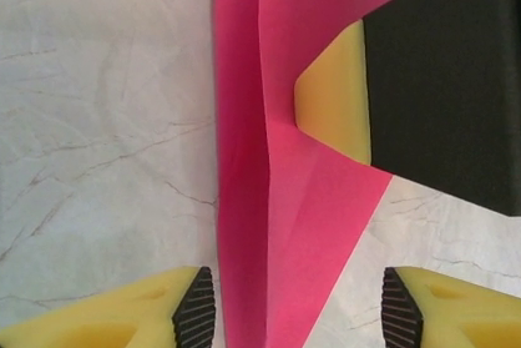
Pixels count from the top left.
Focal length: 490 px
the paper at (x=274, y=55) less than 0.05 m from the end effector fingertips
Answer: No
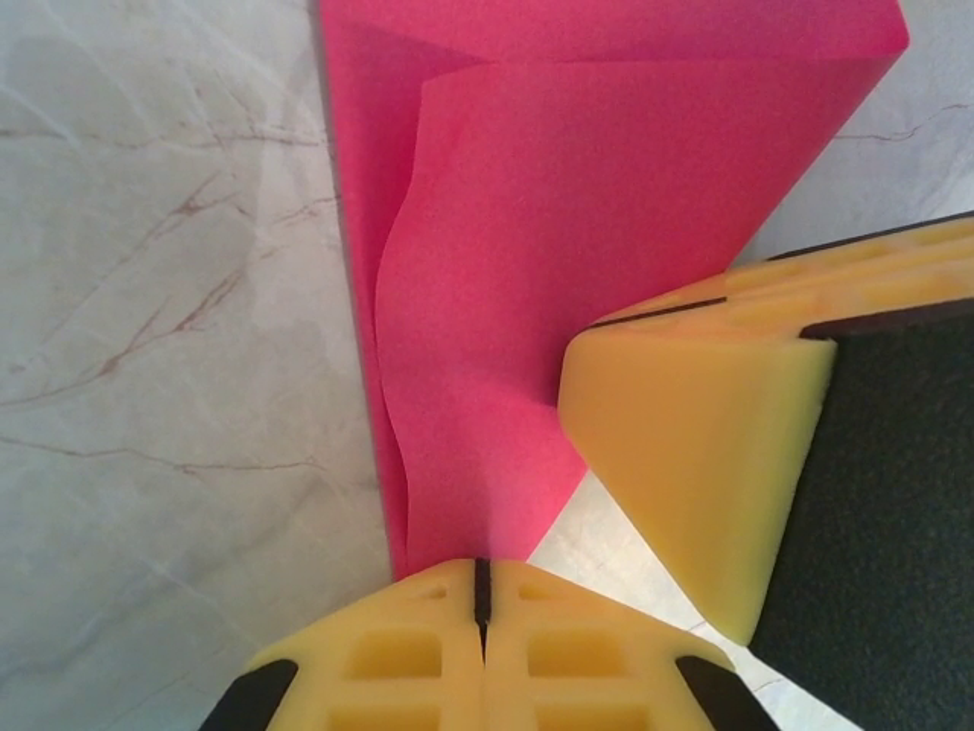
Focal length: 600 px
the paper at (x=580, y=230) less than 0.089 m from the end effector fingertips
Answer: Yes
